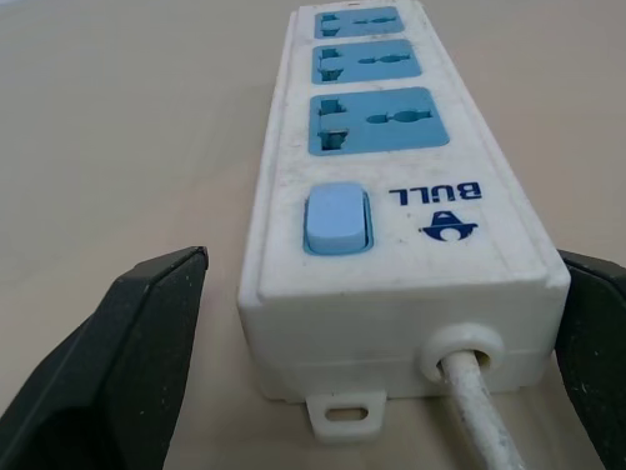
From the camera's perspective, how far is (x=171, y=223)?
158mm

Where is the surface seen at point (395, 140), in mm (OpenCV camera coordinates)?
(19, -22, 112)

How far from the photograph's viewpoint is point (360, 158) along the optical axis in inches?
4.27

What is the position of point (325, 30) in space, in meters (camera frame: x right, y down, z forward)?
(0.005, -0.074, 0.175)

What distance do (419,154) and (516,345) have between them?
0.044 metres

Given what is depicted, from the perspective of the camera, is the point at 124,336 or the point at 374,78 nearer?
the point at 124,336

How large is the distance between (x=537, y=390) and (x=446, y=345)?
0.103 ft

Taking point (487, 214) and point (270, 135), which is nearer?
point (487, 214)

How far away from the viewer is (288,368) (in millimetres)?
91

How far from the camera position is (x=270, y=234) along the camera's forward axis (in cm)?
9.0

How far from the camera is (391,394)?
0.319 feet

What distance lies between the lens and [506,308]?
0.080 meters

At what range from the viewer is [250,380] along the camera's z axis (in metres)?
0.108

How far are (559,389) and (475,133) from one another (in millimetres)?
58

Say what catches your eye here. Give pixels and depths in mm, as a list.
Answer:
- blue switch [335,216]: 88 mm

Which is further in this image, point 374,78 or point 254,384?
point 374,78

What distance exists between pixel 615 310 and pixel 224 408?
0.247 ft

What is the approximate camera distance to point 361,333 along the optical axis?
3.34 inches
